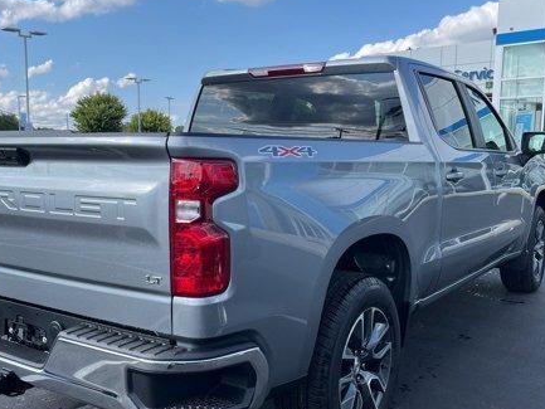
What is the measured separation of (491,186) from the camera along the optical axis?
4.77 meters

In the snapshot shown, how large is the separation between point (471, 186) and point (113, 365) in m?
2.95

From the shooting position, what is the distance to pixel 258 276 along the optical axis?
2.37m

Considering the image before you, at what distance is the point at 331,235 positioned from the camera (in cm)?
274

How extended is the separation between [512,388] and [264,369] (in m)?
2.29

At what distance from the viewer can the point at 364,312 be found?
3052 millimetres

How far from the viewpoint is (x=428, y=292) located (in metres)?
3.93

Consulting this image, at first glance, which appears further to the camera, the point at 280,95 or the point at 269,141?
the point at 280,95

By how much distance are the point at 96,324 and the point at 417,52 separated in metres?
29.9

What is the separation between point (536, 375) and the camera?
13.9ft

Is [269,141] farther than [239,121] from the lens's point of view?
No

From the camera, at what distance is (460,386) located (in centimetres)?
402

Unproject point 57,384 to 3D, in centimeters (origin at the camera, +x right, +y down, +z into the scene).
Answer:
(-84, 70, 243)

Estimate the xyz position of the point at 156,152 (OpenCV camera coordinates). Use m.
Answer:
(-0.41, -0.18, 2.25)

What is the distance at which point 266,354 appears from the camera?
2.44 m

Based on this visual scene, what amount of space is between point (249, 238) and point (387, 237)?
4.20 feet

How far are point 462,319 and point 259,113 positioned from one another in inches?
104

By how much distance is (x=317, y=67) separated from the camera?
4.05m

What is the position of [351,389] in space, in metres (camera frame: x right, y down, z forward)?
(0.38, 0.89, 3.05)

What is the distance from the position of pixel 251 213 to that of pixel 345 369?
110cm
